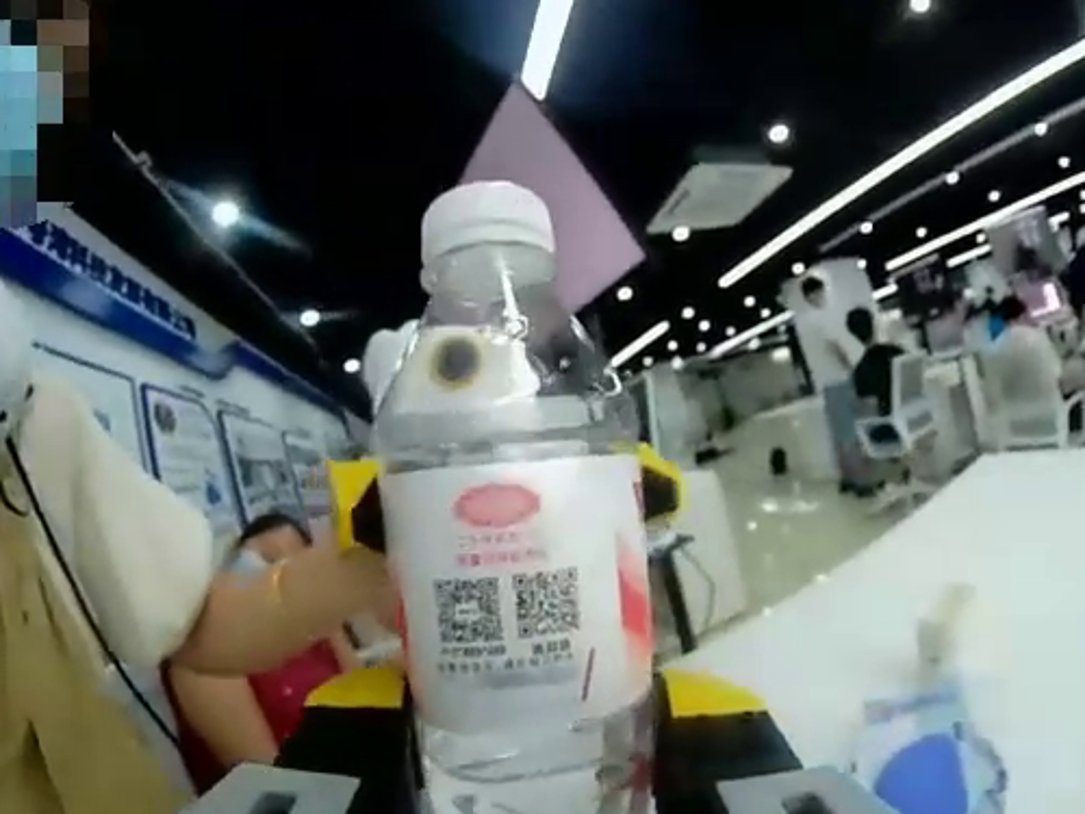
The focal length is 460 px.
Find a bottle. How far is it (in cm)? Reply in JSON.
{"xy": [504, 435], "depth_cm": 8.0}
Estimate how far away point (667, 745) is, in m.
0.071
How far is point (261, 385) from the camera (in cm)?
305.8
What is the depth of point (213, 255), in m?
2.217
